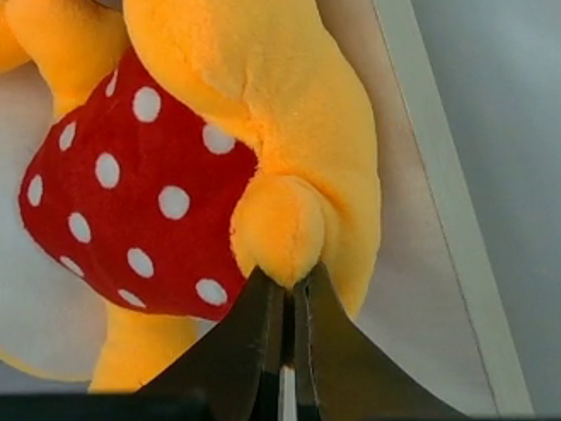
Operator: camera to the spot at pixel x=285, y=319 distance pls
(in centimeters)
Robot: 11 centimeters
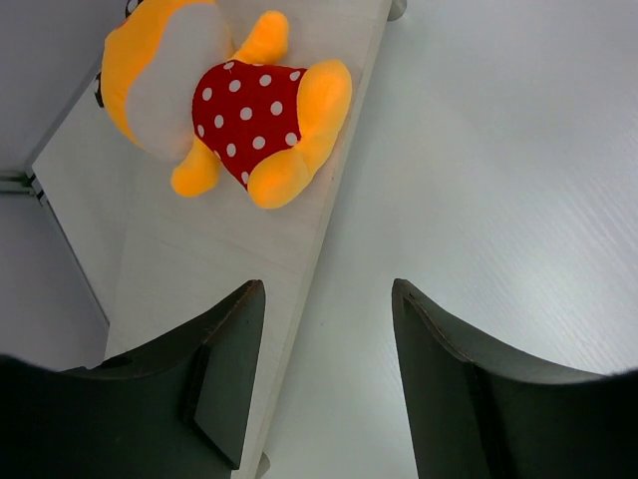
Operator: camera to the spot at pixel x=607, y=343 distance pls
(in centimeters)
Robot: 27 centimeters
